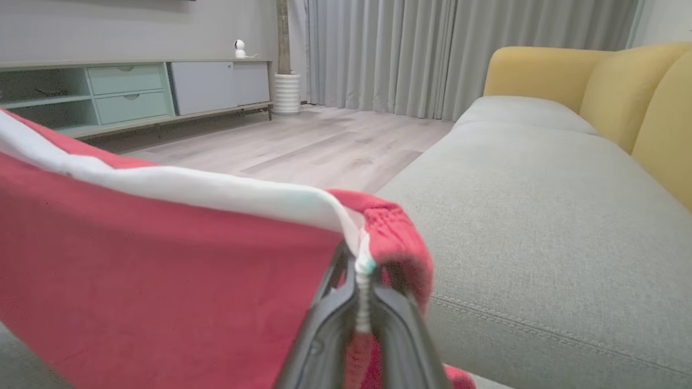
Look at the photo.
Please report the distance between the lens and the spot at 587,20.
A) 1.4 meters
B) 0.7 meters
C) 2.6 meters

C) 2.6 meters

What's the depth of the spot at 354,90 in this frame?
A) 5.7 meters
B) 2.4 meters
C) 3.7 meters

C) 3.7 meters

How far is the spot at 354,90 to the spot at 263,19?
A) 1.9 meters
B) 1.1 meters
C) 3.3 meters
D) 0.6 meters

B) 1.1 meters

